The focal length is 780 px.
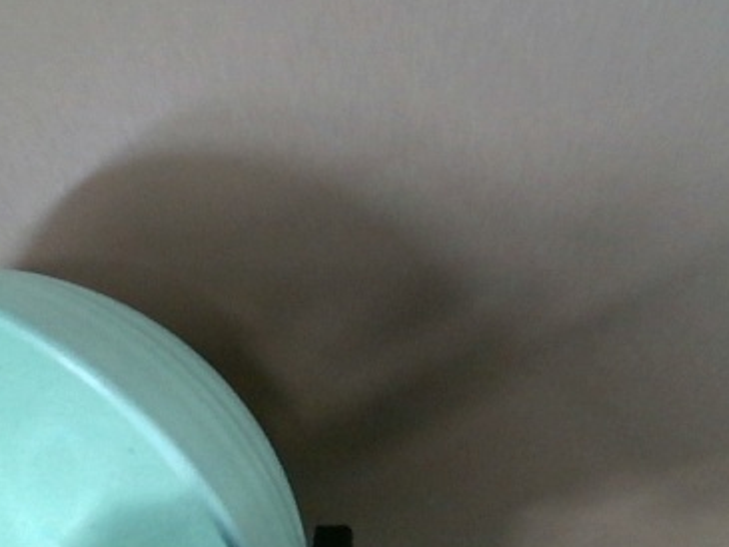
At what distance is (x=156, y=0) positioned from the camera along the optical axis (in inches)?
6.35

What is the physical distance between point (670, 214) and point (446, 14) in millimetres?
58

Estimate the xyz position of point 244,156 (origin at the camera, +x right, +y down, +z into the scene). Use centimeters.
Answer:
(-2.6, -2.5, 16.6)

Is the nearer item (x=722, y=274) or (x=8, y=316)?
(x=8, y=316)

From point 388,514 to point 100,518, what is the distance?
0.07 metres

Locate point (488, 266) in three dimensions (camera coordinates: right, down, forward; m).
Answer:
(0.026, -0.001, 0.162)

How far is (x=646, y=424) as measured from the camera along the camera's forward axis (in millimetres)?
163

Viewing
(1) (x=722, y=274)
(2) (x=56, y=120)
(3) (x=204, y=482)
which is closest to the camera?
(3) (x=204, y=482)

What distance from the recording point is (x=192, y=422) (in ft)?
0.41

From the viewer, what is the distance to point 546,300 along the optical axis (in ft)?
0.53

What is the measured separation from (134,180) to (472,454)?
98 mm

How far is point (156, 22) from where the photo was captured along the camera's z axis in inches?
6.40

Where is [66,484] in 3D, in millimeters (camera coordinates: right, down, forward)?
(-74, 52, 190)

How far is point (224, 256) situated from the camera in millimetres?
174

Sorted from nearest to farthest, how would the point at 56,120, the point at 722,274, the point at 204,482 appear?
the point at 204,482
the point at 722,274
the point at 56,120

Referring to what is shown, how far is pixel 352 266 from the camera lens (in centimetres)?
16.8

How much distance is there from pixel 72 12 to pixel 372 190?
0.248 feet

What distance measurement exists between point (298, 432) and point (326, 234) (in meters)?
0.05

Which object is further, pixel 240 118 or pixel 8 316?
pixel 240 118

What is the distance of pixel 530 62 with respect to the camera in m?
0.15

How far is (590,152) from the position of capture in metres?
0.15

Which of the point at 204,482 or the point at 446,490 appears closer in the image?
the point at 204,482
